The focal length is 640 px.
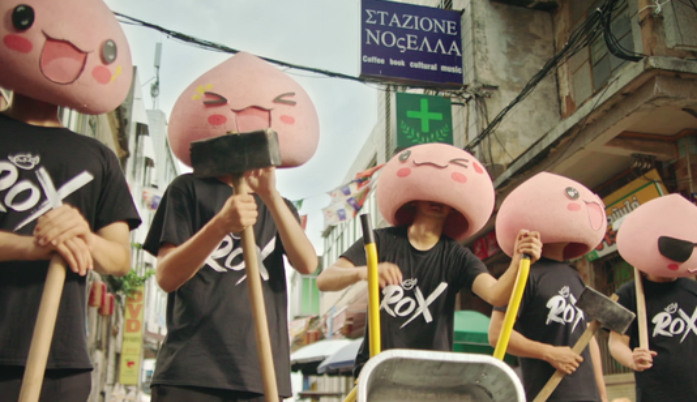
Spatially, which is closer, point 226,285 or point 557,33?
point 226,285

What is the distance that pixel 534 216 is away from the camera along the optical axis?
10.1ft

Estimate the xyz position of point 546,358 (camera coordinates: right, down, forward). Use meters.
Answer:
(0.90, 0.72, 2.95)

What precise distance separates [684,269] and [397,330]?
191cm

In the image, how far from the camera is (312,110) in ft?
7.90

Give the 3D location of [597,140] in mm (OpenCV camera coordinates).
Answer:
(2882, -704, 7519)

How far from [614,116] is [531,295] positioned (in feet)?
14.8

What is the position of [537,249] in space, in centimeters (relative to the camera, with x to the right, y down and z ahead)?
(70, 18, 240)

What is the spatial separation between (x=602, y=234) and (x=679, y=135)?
526cm

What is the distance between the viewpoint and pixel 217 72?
94.2 inches

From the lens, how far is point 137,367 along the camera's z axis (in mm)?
22360

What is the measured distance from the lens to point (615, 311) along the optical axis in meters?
2.75

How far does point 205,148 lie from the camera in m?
1.86

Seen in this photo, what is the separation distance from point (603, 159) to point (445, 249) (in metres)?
6.25

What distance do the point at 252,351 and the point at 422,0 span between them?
14017 millimetres

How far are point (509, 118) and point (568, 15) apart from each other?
210 centimetres

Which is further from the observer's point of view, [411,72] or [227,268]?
[411,72]

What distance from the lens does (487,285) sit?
2721mm

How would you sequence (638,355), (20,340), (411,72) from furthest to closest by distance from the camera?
(411,72) > (638,355) > (20,340)

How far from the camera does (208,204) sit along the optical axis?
7.56ft

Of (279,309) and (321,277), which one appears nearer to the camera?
(279,309)

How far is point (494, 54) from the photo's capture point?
11.6 meters

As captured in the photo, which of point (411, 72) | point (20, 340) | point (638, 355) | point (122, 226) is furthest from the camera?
point (411, 72)
